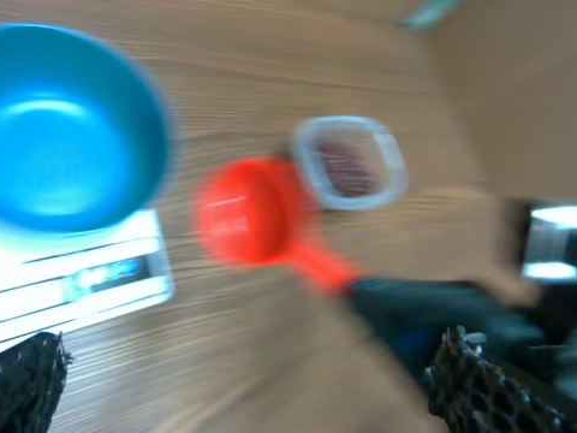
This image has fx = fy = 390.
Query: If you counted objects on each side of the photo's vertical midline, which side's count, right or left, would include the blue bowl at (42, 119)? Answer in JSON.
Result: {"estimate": "left"}
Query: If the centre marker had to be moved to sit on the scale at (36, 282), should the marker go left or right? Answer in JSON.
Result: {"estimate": "left"}
